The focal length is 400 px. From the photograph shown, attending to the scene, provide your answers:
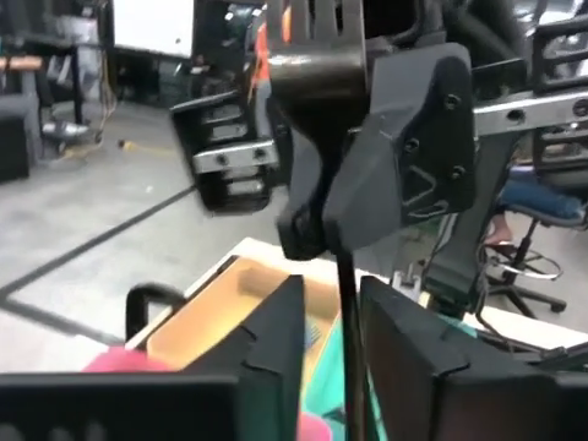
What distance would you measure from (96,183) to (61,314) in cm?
169.2

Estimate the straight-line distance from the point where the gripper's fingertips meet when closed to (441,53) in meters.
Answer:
0.086

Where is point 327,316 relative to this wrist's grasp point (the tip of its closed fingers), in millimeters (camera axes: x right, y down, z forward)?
(44, 136, 535)

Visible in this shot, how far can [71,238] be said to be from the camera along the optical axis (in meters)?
2.369

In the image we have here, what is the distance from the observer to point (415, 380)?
0.213 feet

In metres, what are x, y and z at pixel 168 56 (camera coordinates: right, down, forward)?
(-1.601, -2.085, 5.062)

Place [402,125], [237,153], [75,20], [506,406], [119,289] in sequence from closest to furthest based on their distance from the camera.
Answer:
1. [506,406]
2. [402,125]
3. [237,153]
4. [119,289]
5. [75,20]

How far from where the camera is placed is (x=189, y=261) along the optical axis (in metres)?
2.328

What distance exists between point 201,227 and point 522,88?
2.730 m

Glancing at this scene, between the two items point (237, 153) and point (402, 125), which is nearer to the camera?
point (402, 125)

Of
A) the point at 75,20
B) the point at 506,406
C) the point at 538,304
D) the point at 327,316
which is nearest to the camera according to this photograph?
the point at 506,406

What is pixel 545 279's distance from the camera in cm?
275.3

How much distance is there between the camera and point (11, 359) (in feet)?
4.914

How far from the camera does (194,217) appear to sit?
2.881 meters

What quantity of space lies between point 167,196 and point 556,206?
2.619 metres

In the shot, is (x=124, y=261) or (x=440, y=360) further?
(x=124, y=261)

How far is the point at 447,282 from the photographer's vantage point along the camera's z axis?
55.9 cm

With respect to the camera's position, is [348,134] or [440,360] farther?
[348,134]

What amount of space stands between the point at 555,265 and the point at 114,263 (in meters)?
2.860

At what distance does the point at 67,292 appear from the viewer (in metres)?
1.912

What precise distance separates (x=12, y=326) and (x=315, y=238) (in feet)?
6.531

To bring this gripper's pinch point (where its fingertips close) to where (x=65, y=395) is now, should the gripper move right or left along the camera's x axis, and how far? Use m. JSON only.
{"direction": "left", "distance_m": 0.031}

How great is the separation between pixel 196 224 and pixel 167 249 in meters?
0.401

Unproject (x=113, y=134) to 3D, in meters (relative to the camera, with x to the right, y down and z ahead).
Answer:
(-2.040, -0.975, 4.478)

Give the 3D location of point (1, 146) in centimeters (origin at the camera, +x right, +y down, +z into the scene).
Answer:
(-205.4, -52.1, 277.4)

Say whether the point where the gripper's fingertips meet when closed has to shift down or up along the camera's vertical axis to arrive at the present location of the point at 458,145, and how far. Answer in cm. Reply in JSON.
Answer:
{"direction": "up", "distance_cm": 4.6}

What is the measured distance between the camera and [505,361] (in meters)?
0.061
